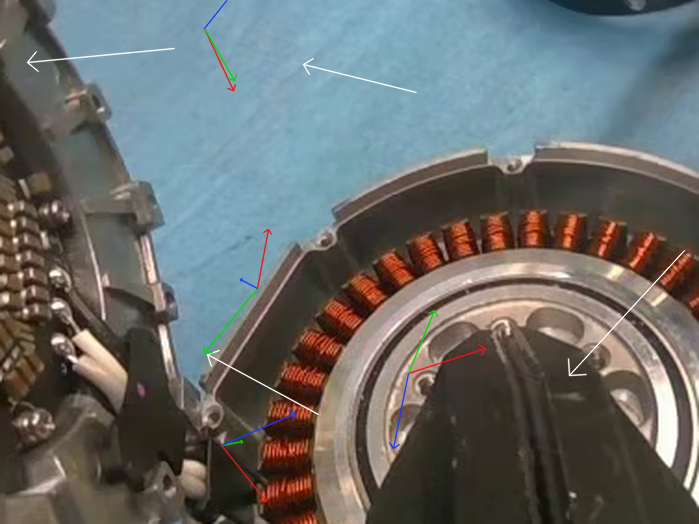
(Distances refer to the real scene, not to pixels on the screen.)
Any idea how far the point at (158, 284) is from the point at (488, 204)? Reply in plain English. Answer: ~5.7 centimetres
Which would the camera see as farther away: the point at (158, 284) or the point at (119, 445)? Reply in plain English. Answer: Probably the point at (158, 284).
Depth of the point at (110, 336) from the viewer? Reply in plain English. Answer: Estimated at 10.3 centimetres.
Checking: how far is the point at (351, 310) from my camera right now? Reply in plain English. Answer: Roughly 12.5 centimetres.
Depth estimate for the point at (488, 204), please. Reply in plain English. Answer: 12.9 centimetres, roughly.
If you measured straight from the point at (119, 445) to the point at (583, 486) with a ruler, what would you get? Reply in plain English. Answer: They're about 5.6 centimetres apart.
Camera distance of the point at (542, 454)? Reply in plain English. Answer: Approximately 6.4 centimetres.
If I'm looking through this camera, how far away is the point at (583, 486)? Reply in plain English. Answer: Somewhere near 6.1 centimetres.
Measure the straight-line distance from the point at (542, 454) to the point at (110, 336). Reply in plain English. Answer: About 6.3 centimetres, straight-line.
